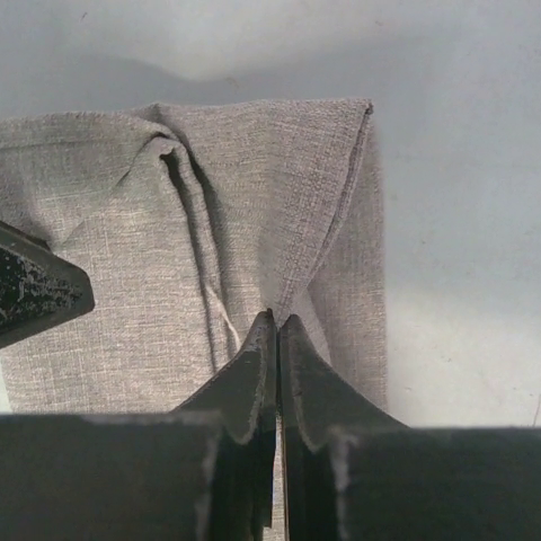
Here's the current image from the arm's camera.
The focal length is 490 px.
Along the approach vector, what's the offset from the TCP to the cloth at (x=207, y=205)? Reply in plain English.
Answer:
4.9 cm more.
gripper has to go right for the cloth? Answer yes or no.
Answer:
No
